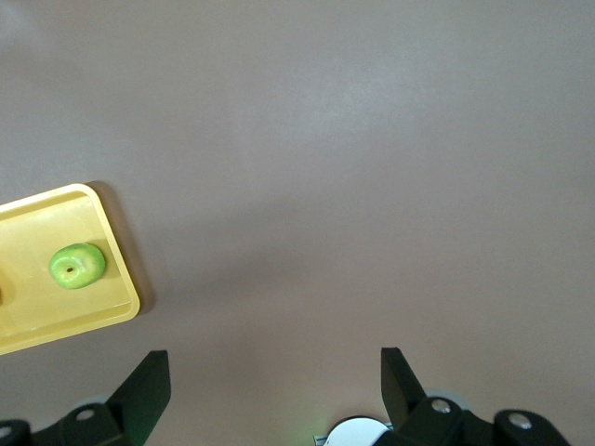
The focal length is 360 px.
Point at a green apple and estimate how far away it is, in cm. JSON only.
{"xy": [77, 265], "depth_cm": 60.6}
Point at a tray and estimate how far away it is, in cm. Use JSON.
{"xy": [40, 311], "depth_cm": 69.2}
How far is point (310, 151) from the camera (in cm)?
62.6
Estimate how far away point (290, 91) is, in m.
0.606
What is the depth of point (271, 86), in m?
0.604
